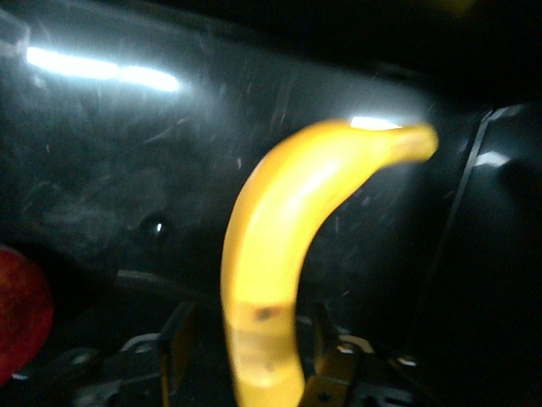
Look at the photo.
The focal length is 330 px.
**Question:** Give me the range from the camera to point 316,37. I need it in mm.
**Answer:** 150 mm

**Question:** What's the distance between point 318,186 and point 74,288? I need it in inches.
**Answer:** 5.8 in

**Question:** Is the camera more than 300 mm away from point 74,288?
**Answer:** no

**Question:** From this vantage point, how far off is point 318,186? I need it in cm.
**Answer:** 13.1 cm

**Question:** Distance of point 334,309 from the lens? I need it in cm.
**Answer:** 18.1 cm

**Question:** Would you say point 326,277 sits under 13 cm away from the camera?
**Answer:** no

